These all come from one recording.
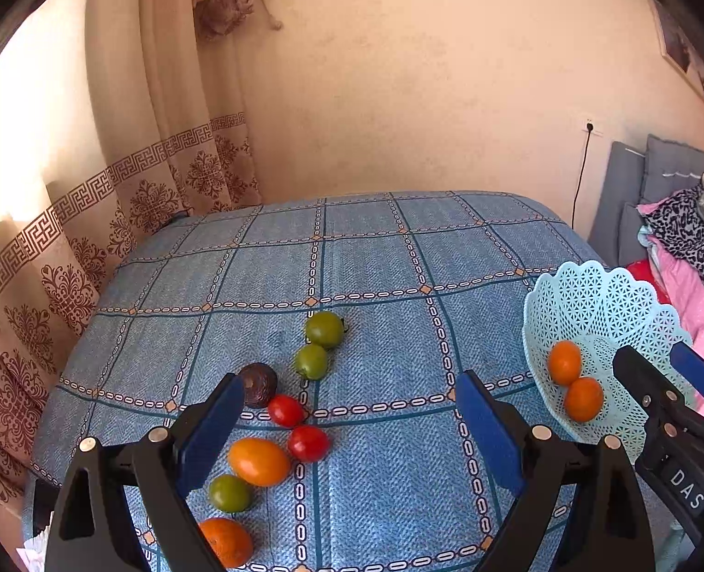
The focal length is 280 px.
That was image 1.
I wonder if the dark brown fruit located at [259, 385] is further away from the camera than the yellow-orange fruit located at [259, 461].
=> Yes.
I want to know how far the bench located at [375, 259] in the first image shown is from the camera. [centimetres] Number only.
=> 35.7
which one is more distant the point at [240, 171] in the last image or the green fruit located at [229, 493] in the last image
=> point at [240, 171] in the last image
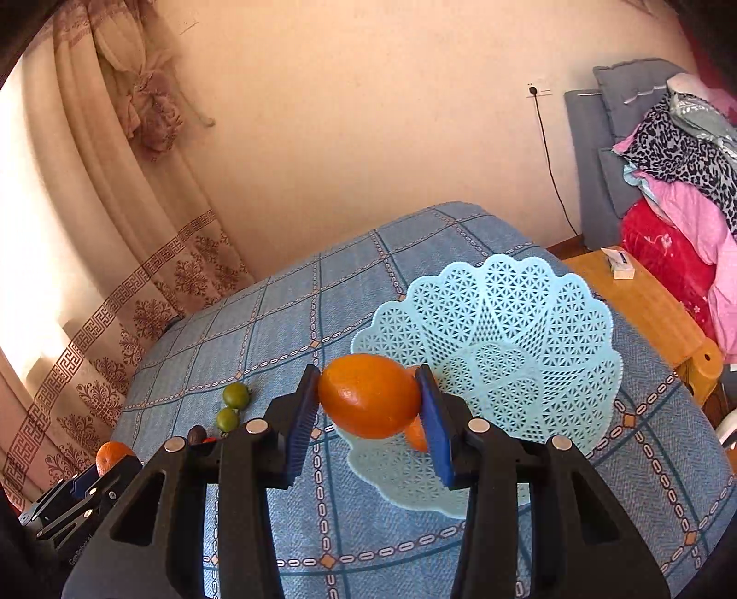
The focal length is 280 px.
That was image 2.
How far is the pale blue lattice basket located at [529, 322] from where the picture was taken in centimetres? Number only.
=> 22.2
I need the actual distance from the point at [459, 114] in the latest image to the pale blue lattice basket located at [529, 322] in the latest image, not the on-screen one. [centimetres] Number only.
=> 108.2
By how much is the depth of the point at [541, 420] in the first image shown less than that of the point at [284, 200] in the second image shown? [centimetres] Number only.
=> 91.9
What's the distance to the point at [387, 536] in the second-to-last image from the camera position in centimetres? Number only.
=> 13.3
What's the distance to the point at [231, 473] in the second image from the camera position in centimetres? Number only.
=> 5.7
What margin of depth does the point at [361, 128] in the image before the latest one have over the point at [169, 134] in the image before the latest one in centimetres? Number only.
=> 44.4
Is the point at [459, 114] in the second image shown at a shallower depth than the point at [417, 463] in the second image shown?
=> No.
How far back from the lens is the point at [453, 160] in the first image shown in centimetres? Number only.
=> 103.2
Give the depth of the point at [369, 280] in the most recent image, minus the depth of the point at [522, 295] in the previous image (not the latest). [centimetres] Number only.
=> 13.6
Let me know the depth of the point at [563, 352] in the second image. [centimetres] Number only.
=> 18.3
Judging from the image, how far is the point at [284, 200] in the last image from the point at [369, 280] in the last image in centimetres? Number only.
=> 85.5
